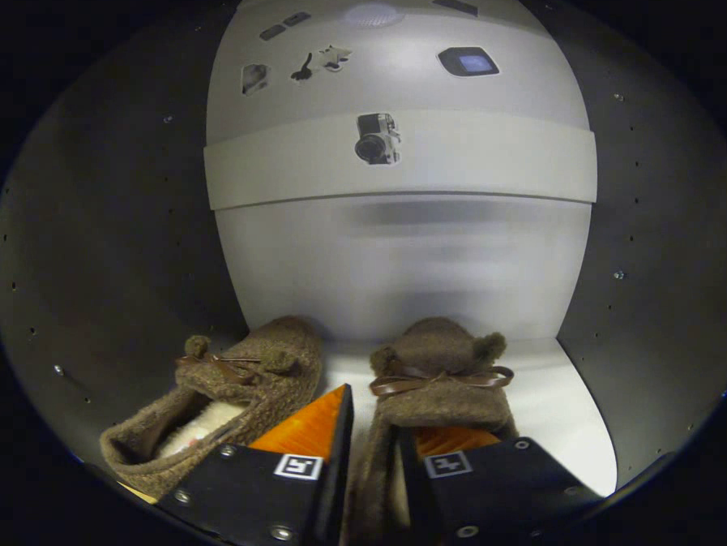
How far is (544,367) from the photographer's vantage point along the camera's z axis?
0.185m

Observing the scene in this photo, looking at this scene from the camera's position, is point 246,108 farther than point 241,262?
No

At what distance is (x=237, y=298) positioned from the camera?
0.830 feet

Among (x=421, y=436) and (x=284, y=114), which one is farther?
(x=284, y=114)

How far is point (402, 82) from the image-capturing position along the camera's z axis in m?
0.144

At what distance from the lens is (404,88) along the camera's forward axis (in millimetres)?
146

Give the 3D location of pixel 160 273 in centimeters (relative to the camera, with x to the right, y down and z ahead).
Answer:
(-15.6, 0.0, 16.1)

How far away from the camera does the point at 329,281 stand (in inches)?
8.79

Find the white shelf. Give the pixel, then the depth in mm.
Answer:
[557, 413], 136 mm

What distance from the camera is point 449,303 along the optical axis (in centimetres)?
21.4

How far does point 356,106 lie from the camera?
0.158 meters

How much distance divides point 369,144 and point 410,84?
65mm

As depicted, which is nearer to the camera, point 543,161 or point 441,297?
point 543,161

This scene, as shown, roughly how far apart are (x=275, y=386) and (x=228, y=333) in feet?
0.431

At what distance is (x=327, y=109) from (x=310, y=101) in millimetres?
18

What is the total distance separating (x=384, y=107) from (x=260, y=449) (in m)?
0.229

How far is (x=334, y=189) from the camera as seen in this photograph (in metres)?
0.188

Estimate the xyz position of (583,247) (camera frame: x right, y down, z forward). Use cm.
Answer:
(18.6, -2.6, 16.8)

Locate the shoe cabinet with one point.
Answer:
(113, 242)
